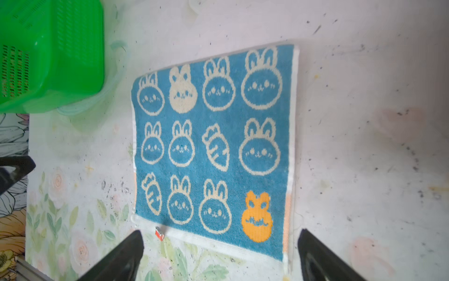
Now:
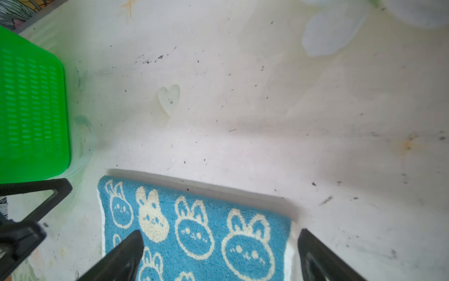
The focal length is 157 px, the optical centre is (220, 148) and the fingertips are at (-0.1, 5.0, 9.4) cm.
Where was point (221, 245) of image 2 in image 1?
[240, 89]
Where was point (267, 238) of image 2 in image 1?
[275, 62]
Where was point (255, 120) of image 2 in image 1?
out of view
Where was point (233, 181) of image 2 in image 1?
[249, 42]
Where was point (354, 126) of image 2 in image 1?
out of view
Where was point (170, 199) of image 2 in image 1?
[200, 63]
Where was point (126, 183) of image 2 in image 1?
[161, 70]
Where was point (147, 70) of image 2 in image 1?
out of view
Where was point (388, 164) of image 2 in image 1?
out of view
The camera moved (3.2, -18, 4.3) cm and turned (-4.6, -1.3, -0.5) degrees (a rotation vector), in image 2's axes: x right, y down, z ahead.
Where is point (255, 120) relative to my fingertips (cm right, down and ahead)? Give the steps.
Match in image 1: out of view, so can't triangulate
Depth by eye ~ 14.4 cm
Right of the camera ~ 3.2 cm
Down from the camera ~ -2.4 cm
Offset = (right, down, depth) - fingertips = (3.2, -2.4, 14.4) - (-0.1, 5.0, 9.4) = (3.3, -7.4, 5.0) cm
Between the fingers? no
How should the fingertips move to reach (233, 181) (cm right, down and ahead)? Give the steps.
Match in image 1: (249, 42)
Lens distortion: small, but non-square pixels can throw off triangulation
Depth by eye ~ 15.7 cm
Right of the camera ~ 1.3 cm
Down from the camera ~ 3.1 cm
Offset = (right, down, depth) - fingertips = (1.3, 3.1, 15.7) - (-0.1, 5.0, 9.4) = (1.4, -1.9, 6.3) cm
Between the fingers? no
